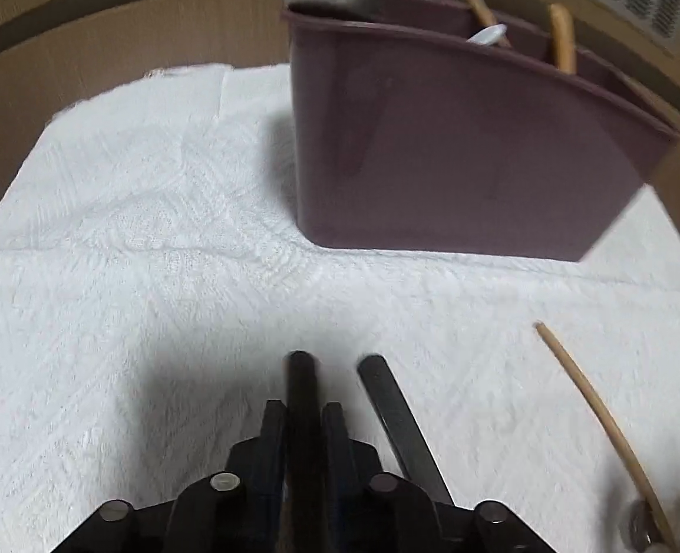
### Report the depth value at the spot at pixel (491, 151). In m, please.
0.124 metres

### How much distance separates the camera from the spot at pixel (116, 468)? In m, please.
0.101 metres

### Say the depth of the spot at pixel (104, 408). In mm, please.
113 millimetres

